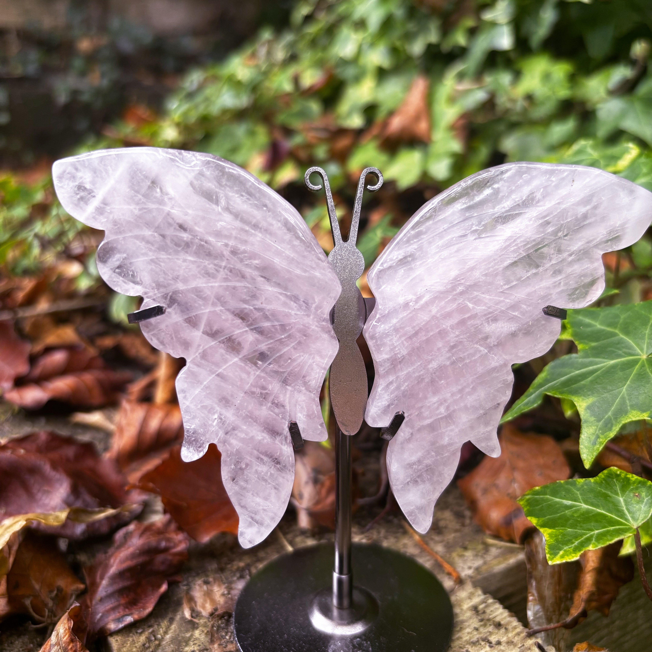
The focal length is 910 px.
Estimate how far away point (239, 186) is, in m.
0.241
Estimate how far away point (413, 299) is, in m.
0.243
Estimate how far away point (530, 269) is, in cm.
24.9
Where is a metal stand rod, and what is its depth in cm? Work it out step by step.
Pixel: (341, 524)
Endpoints: (339, 429), (341, 607)
Span in the image = √((341 - 339)² + (607 - 429)²) = 178 px
True span ≈ 5.5 cm
Distance = focal length × true span / span in the image = 910 × 5.5 / 178 = 28.1 cm
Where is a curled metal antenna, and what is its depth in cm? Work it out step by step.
Pixel: (328, 200)
Endpoints: (313, 167), (341, 242)
Span in the image = √((341 - 313)² + (242 - 167)²) = 80 px
True span ≈ 2.2 cm
Distance = focal length × true span / span in the image = 910 × 2.2 / 80 = 25.0 cm
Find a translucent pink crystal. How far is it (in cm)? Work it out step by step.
Pixel: (219, 304)
Endpoints: (145, 147), (288, 499)
Span in the image = √((288 - 145)² + (499 - 147)²) = 380 px
True span ≈ 10.2 cm
Distance = focal length × true span / span in the image = 910 × 10.2 / 380 = 24.4 cm
